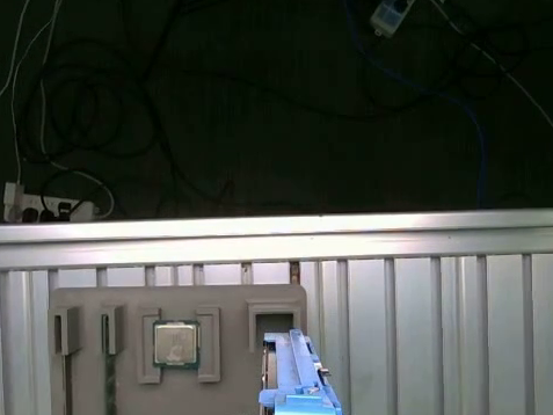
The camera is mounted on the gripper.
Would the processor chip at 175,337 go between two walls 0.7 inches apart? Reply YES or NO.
NO.

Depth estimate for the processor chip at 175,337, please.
36.0 centimeters.

